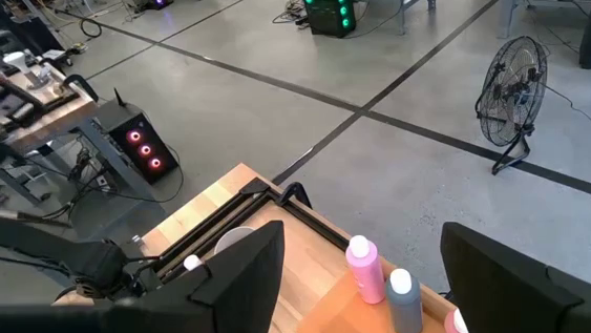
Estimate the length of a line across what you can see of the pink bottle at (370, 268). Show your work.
True size: about 4.4 cm
Endpoints: (353, 272), (380, 266)
Apparent size = sqrt((380 - 353)^2 + (272 - 266)^2) = 28 px
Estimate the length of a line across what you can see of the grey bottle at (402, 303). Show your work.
True size: about 4.3 cm
Endpoints: (389, 305), (420, 302)
Apparent size = sqrt((420 - 389)^2 + (305 - 302)^2) = 31 px
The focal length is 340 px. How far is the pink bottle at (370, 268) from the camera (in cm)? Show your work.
Depth = focal length * true size / apparent size = 340 * 4.4 / 28 = 53.4 cm
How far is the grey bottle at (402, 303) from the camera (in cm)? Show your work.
Depth = focal length * true size / apparent size = 340 * 4.3 / 31 = 47.2 cm
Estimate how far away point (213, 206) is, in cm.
88.1
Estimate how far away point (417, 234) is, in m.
1.670
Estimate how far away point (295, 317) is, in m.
0.624
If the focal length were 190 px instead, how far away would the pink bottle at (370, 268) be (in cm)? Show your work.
Depth = focal length * true size / apparent size = 190 * 4.4 / 28 = 29.9 cm
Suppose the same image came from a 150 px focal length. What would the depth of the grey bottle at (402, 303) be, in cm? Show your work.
Depth = focal length * true size / apparent size = 150 * 4.3 / 31 = 20.8 cm
